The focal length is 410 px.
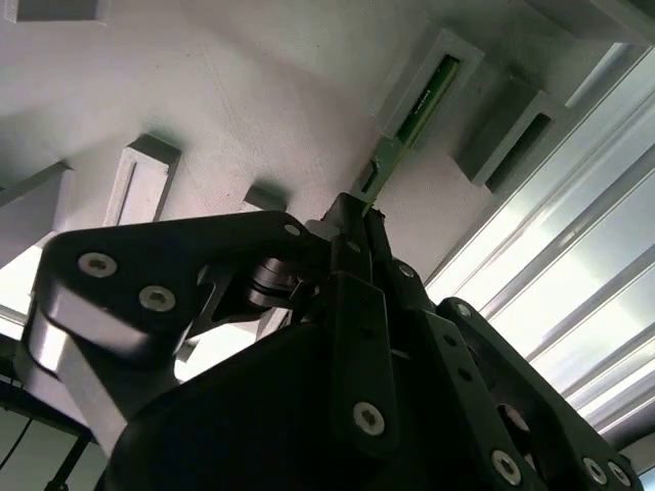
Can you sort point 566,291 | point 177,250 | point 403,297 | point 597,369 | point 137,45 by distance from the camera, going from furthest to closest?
point 597,369 → point 566,291 → point 137,45 → point 403,297 → point 177,250

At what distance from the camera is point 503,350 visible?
4.23 inches

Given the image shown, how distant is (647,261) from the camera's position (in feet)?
0.614

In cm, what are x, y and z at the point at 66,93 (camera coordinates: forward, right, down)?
(14.9, -9.6, -5.6)

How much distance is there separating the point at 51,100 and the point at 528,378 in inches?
7.21

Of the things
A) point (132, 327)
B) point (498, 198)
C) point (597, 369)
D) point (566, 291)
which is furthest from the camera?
point (597, 369)

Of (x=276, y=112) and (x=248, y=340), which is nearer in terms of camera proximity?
(x=276, y=112)

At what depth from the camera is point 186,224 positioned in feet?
0.308

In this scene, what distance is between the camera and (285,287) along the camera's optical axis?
0.111m

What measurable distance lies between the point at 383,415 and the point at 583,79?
142 mm

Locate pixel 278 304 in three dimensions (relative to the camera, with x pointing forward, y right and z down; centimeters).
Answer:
(11.0, -1.3, 1.7)

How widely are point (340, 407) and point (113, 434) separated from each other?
0.035 meters

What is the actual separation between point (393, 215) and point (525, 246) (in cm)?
6.6

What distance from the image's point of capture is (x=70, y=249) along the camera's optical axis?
0.072m

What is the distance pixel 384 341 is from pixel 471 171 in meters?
0.090

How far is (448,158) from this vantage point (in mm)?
157

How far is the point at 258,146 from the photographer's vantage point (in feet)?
0.513

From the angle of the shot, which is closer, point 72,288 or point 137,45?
point 72,288

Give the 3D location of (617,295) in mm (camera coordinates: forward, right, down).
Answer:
(197, 144, 26)

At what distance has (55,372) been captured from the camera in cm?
7.1

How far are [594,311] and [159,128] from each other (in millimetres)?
220

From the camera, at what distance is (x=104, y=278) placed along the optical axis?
0.070 m

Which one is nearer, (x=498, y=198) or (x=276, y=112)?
(x=276, y=112)
